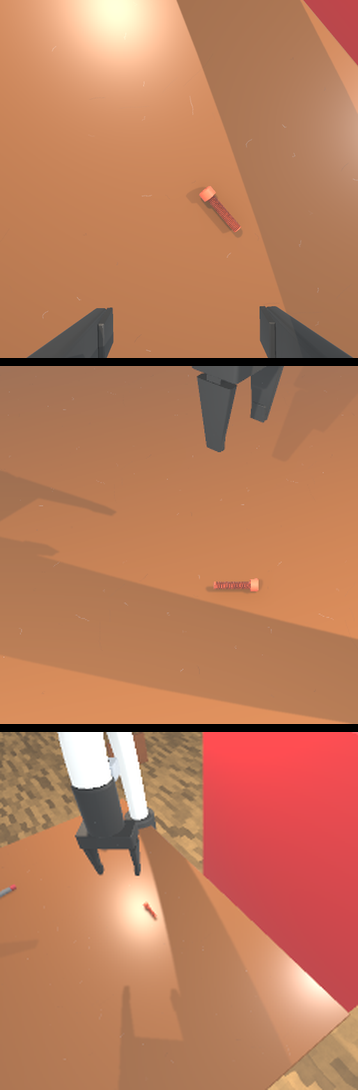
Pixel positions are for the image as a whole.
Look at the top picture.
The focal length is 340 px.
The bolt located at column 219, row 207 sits 15.1 cm from the gripper's fingertips.
